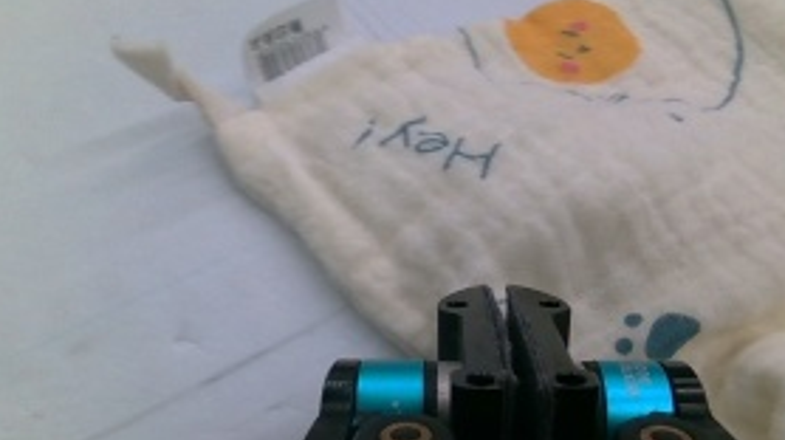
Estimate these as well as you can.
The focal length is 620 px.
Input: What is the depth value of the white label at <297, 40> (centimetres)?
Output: Roughly 16.5 cm
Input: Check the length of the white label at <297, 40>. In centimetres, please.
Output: Roughly 3.0 cm
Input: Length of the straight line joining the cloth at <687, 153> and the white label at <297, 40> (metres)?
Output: Roughly 0.105 m
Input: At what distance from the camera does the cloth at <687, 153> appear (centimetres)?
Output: Roughly 14.2 cm
